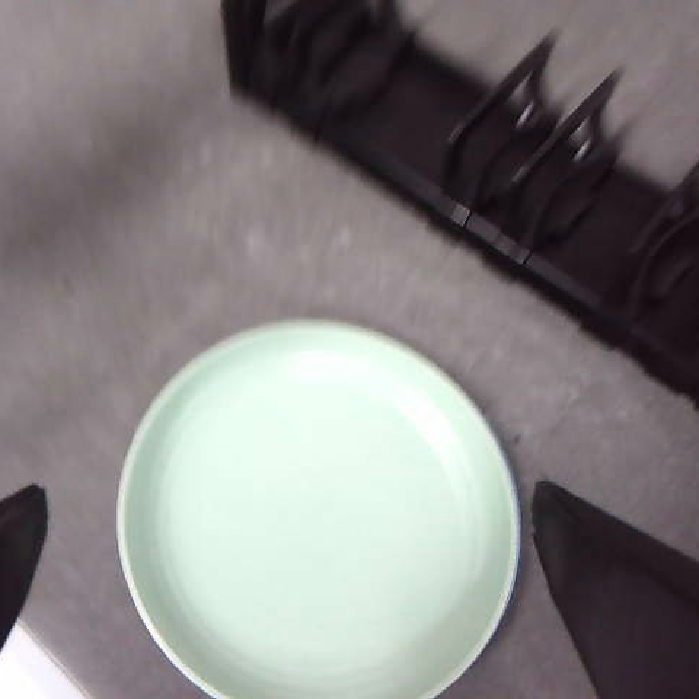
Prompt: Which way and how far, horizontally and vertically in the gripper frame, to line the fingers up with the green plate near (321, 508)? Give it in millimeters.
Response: right 18 / down 144

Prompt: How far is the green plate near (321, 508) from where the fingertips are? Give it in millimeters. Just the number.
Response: 250

